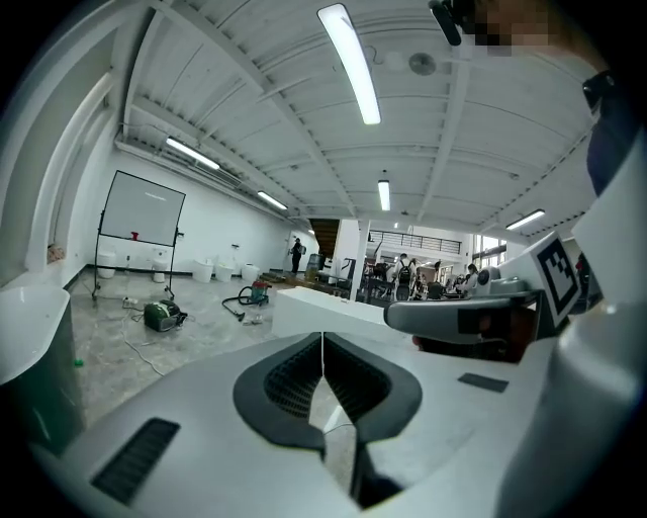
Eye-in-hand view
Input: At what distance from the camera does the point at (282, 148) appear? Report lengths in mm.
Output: Around 2418mm.
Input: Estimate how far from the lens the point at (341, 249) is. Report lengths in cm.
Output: I'd say 563.5cm.
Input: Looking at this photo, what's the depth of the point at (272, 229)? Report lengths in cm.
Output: That's 611.8cm.
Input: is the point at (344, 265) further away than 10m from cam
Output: No.
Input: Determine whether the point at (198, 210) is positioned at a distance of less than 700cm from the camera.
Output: Yes.
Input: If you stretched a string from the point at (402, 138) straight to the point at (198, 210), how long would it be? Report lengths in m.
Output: Just about 4.862m.
